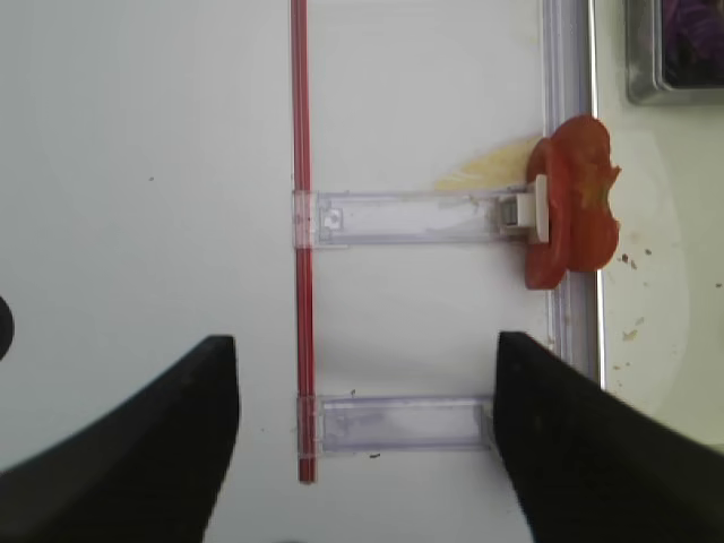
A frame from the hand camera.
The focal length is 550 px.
To aim the TCP right at the red strip, is that up or down in the image?
Answer:
up
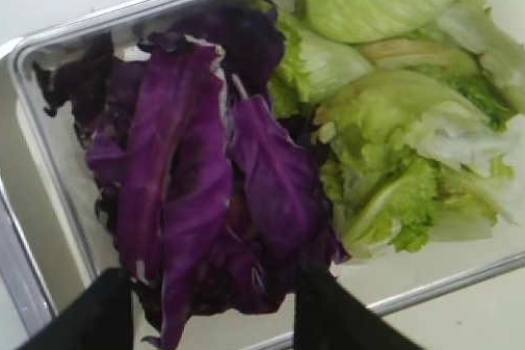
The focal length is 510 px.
To aim the TCP right at the cabbage near (353, 2), is that up or down in the image?
Answer:
up
